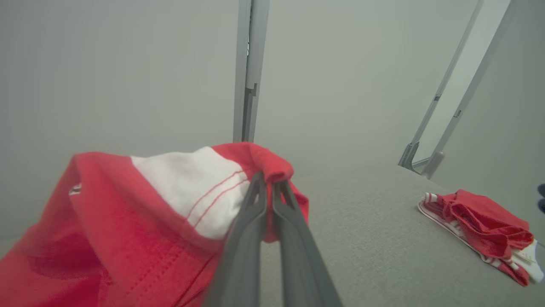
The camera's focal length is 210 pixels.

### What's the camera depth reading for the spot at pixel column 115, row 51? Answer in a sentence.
In this image, the depth of the spot at pixel column 115, row 51 is roughly 14.9 in.

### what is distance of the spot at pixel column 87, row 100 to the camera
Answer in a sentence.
Looking through the camera, the spot at pixel column 87, row 100 is about 15.4 in away.

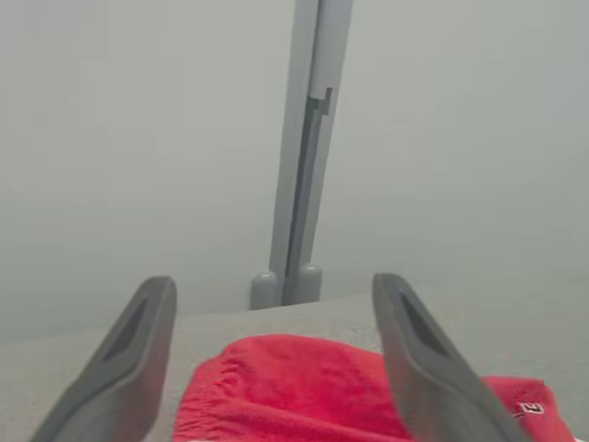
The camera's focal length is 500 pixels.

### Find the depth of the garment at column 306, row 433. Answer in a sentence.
The depth of the garment at column 306, row 433 is 9.4 in.

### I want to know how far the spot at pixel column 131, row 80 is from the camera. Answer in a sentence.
From the lens, the spot at pixel column 131, row 80 is about 21.0 in away.

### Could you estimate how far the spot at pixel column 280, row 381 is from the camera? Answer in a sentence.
From the viewpoint of this photo, the spot at pixel column 280, row 381 is 10.3 in away.

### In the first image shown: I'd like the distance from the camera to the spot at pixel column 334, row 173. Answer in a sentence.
The spot at pixel column 334, row 173 lies at roughly 18.8 in from the camera.

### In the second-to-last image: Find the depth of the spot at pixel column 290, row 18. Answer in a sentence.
The spot at pixel column 290, row 18 lies at roughly 20.0 in from the camera.

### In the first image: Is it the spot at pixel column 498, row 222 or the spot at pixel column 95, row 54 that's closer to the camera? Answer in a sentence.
The spot at pixel column 498, row 222 and the spot at pixel column 95, row 54 differ in depth, and the closer of them is the spot at pixel column 498, row 222.

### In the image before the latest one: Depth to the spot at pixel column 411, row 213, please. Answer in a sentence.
The camera depth at the spot at pixel column 411, row 213 is 14.5 in.

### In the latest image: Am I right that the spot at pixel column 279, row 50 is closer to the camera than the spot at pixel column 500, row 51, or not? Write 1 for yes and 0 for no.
1

